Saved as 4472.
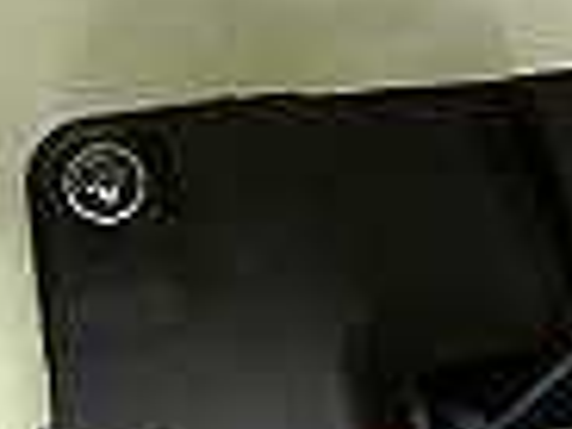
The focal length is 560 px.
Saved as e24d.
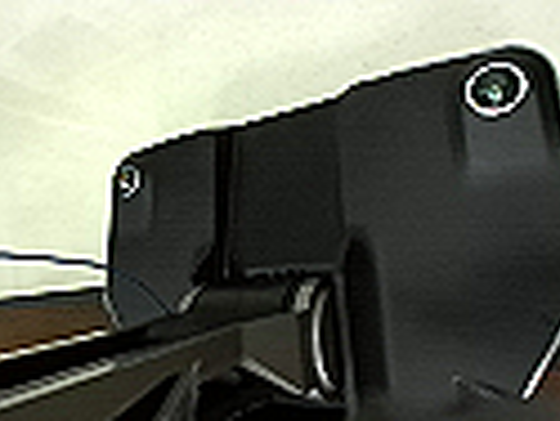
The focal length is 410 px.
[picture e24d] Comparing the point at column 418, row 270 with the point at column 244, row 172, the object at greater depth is the point at column 244, row 172.
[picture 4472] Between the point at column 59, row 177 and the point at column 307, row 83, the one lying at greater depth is the point at column 307, row 83.
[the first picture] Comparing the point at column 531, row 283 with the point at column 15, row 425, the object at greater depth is the point at column 15, row 425.
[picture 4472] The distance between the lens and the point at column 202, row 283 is three hundred eighty-seven millimetres.
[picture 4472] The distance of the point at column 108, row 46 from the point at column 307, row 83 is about two hundred fifty-six millimetres.
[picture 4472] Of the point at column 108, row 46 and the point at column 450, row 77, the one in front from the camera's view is the point at column 108, row 46.
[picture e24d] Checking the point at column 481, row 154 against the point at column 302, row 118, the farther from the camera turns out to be the point at column 302, row 118.
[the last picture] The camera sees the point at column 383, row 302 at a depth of four hundred fifty millimetres.
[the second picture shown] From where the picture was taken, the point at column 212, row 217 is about five hundred eighty-six millimetres away.
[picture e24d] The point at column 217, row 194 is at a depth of five hundred ninety-six millimetres.
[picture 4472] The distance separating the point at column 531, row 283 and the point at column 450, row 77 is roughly four hundred nineteen millimetres.
